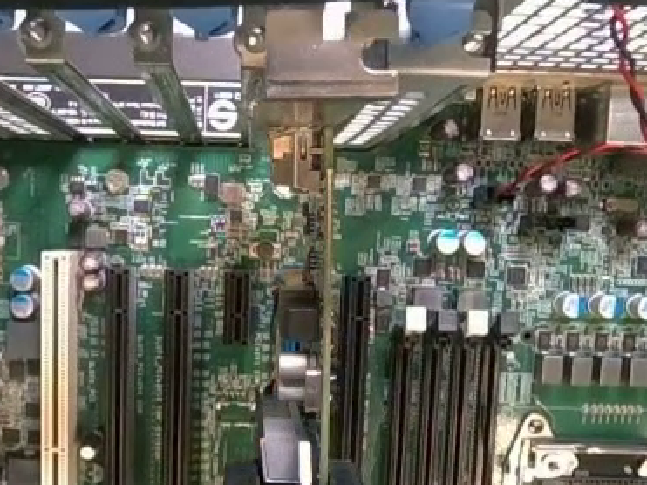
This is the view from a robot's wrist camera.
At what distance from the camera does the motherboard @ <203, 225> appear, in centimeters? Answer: roughly 23.9 cm
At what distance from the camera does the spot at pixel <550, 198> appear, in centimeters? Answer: roughly 25.1 cm
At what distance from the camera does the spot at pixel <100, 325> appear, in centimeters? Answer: roughly 23.3 cm
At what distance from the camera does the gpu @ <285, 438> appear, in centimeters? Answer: roughly 14.9 cm
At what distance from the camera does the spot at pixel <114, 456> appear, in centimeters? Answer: roughly 22.8 cm
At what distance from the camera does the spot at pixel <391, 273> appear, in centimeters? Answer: roughly 24.6 cm
